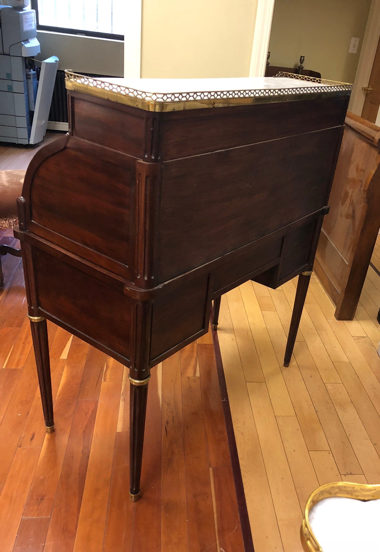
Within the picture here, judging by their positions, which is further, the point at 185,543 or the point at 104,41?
the point at 104,41

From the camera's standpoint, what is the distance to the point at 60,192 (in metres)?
1.22

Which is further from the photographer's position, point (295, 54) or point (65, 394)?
point (295, 54)

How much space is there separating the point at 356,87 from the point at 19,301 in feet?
13.1

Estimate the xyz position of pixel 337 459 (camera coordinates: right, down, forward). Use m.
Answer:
(0.58, 0.72, 1.76)

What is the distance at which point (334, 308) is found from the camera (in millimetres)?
2781

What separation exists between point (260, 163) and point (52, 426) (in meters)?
1.26

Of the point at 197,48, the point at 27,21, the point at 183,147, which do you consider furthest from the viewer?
the point at 27,21

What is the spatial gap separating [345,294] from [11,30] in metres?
3.86

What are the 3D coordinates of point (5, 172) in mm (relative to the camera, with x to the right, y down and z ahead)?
(-1101, -622, 2691)

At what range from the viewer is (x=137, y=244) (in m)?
1.07

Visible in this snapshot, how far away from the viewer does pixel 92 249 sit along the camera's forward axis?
1.21 m

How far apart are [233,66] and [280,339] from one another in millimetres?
1560

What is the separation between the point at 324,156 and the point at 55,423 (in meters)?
1.48

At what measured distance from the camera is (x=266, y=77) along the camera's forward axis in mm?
1651

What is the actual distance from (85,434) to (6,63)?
3949 mm

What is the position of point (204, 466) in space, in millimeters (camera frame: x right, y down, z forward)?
(54, 708, 1672)

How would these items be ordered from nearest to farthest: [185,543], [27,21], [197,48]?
[185,543] < [197,48] < [27,21]

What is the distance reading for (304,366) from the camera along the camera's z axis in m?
2.26

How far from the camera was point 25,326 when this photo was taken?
238 centimetres

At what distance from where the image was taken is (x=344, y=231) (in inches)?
106

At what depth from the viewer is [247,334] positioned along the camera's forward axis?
2.47 m

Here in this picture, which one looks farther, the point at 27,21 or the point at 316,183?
the point at 27,21
